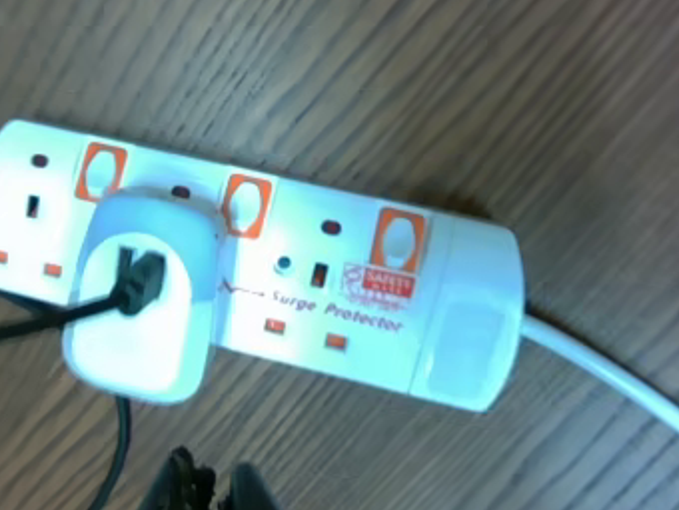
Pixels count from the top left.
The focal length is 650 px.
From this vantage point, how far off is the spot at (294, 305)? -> ~23.0 cm
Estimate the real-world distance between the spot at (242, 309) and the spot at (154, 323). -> ~3.9 cm
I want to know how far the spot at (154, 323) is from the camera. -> ~19.7 cm
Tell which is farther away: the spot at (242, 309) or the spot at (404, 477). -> The spot at (404, 477)
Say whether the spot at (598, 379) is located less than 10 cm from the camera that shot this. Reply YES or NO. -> NO
